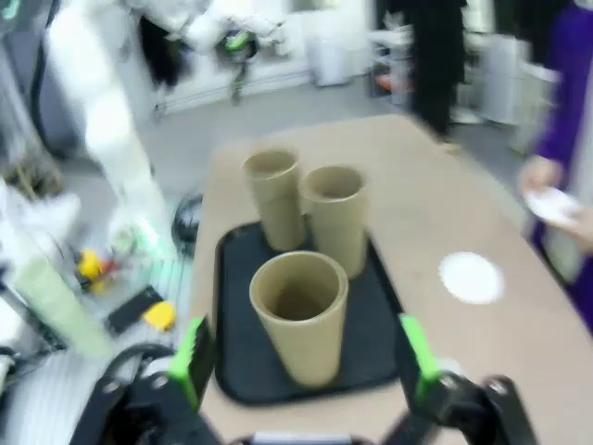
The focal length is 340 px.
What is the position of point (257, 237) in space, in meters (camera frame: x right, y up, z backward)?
(-0.081, -0.012, -0.594)

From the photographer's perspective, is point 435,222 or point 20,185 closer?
point 435,222

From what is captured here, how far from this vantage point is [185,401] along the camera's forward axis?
8.2cm

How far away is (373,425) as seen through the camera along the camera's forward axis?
0.338 meters

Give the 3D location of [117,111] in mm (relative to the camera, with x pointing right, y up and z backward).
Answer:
(-393, 252, -608)

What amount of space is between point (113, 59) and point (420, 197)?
3.944 m

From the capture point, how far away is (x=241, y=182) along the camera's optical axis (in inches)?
29.72

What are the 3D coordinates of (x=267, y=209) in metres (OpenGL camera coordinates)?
(-0.053, 0.031, -0.503)

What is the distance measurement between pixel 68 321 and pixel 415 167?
782 mm

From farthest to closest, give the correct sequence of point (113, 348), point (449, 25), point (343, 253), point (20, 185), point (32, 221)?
point (20, 185) → point (449, 25) → point (32, 221) → point (113, 348) → point (343, 253)

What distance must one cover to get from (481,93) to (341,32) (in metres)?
1.811

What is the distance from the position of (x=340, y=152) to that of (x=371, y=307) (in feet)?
1.485

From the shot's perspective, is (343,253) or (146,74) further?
(146,74)

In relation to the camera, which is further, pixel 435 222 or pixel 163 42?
pixel 163 42

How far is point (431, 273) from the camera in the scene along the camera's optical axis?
495 millimetres

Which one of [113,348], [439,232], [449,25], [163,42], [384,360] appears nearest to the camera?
[384,360]

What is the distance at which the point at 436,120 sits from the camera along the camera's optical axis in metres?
2.142

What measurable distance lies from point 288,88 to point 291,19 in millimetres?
849

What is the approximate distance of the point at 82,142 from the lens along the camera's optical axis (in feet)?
12.022

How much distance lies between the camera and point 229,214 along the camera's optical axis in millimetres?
664

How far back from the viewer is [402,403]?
0.353 metres

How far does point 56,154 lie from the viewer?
11.877ft

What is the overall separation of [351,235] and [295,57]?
377.7 centimetres
